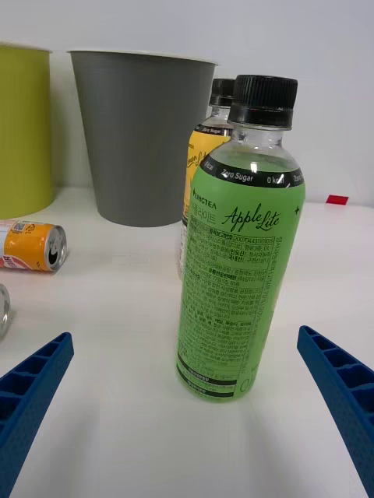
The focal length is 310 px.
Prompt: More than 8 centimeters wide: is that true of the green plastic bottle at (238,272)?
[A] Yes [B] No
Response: B

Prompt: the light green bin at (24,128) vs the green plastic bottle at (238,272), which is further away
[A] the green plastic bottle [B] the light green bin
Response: B

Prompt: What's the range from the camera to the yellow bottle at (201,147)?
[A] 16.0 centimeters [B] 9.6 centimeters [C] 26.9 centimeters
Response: C

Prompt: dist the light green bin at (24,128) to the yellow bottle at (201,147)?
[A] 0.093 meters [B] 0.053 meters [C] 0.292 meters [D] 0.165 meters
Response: C

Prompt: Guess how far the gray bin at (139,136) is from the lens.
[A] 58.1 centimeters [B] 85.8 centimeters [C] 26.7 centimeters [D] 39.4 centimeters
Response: D

